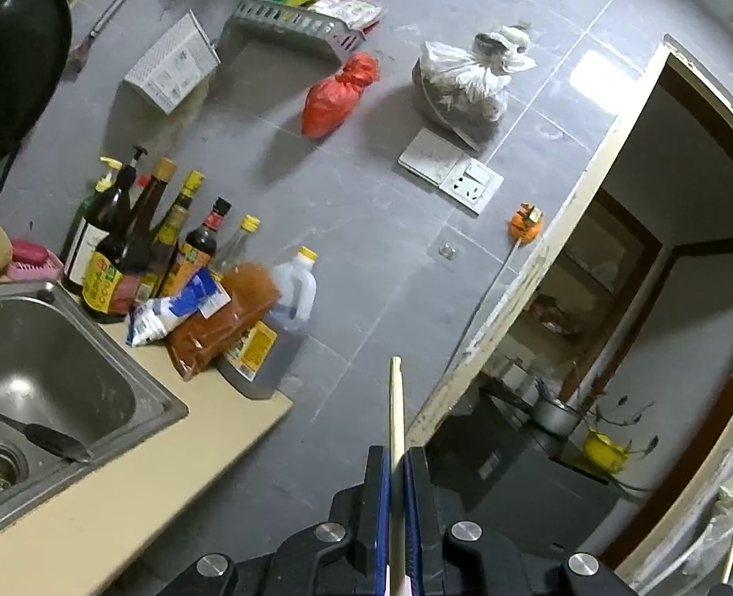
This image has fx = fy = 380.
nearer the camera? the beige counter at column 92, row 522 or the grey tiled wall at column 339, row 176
The beige counter is closer.

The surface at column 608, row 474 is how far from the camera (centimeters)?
It's 105.3 centimeters away.

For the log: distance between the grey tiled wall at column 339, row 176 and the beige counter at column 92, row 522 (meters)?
Straight line: 0.617 meters.

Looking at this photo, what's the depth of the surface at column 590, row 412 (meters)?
Looks like 1.544 meters.

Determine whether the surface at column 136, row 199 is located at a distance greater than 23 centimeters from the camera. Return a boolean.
True

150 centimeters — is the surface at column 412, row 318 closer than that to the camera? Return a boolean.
True

